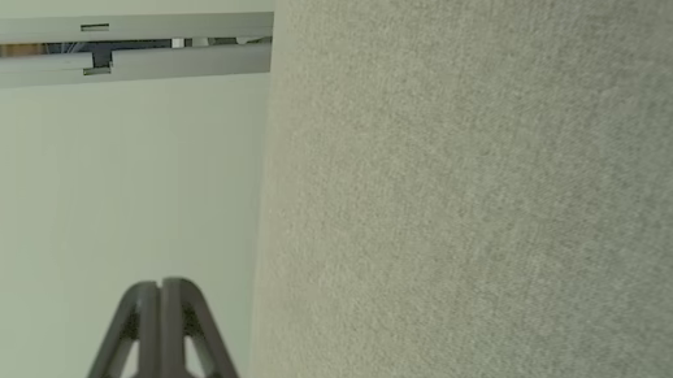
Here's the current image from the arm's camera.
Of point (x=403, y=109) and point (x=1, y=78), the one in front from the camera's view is point (x=403, y=109).
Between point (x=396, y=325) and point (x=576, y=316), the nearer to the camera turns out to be point (x=576, y=316).
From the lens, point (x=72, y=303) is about 89.5 centimeters away.
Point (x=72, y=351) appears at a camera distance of 92.9 centimeters.
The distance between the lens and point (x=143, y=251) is 90.4 centimeters.
